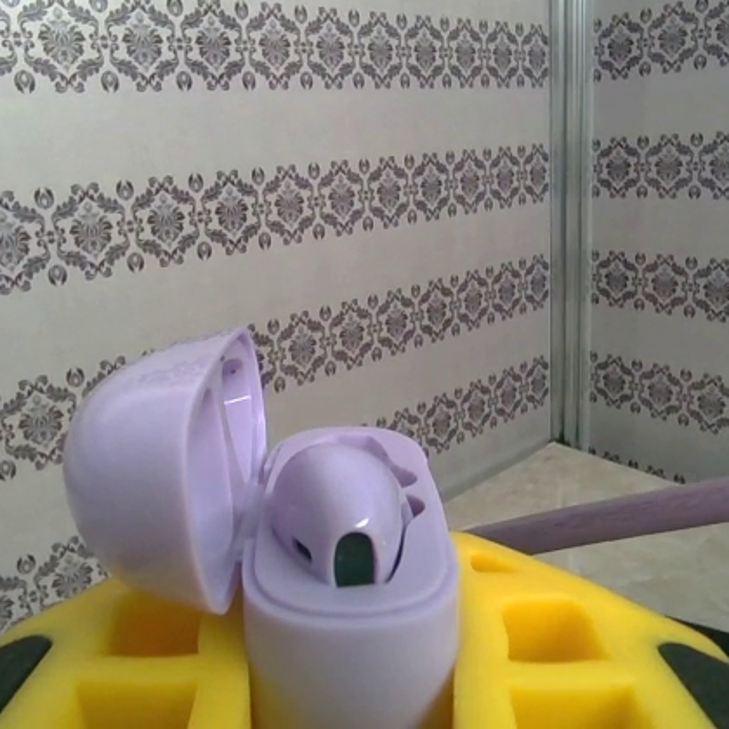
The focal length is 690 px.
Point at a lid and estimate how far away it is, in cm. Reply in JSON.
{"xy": [164, 455], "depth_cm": 5.6}
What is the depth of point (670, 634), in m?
0.062
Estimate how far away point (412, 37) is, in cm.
67.5
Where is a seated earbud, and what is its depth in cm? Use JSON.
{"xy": [337, 507], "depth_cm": 6.0}
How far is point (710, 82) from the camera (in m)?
0.699
